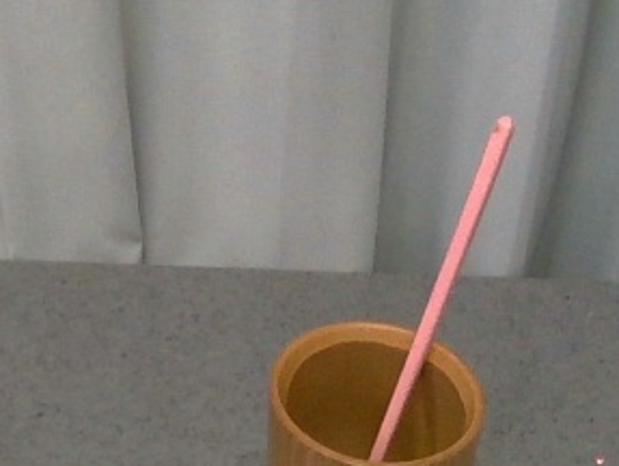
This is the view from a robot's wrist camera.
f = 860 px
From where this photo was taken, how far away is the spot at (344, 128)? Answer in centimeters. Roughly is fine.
Around 58 centimeters.
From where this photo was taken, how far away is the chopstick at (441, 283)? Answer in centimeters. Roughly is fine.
Around 35 centimeters.
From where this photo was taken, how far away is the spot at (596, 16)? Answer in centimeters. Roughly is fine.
Around 60 centimeters.
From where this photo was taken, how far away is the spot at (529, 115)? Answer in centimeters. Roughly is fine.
Around 59 centimeters.
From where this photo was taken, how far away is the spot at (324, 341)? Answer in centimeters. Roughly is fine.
Around 36 centimeters.
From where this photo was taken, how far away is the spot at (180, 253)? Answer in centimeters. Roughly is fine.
Around 64 centimeters.
